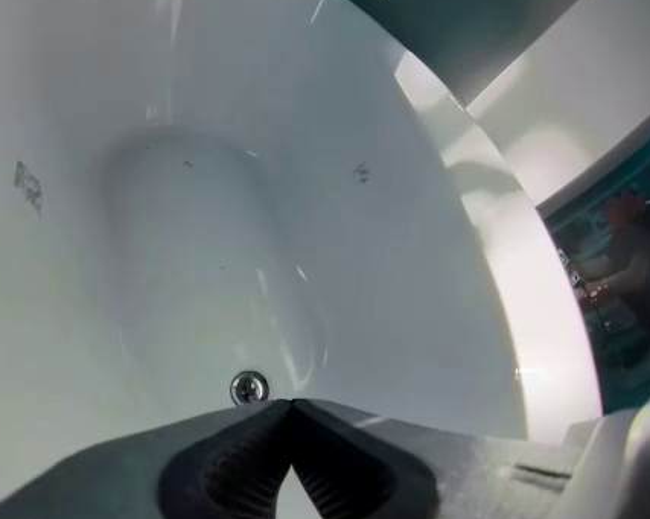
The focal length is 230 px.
- the drain seen at x=248, y=387 camera depth: 34 centimeters
- range to point x=197, y=189: 48 centimeters
- depth of point x=402, y=145: 39 centimeters
